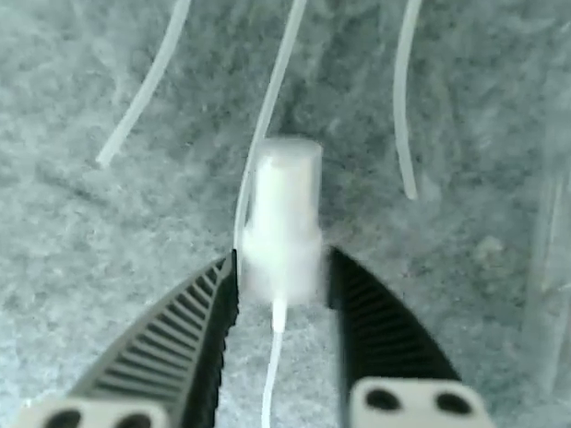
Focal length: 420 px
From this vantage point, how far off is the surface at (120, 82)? 111 mm
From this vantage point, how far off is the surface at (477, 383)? 157 mm
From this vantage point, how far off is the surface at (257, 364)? 152 mm
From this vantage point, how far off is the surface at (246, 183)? 124 mm
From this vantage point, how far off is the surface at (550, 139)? 120 mm
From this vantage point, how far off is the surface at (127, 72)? 110 mm
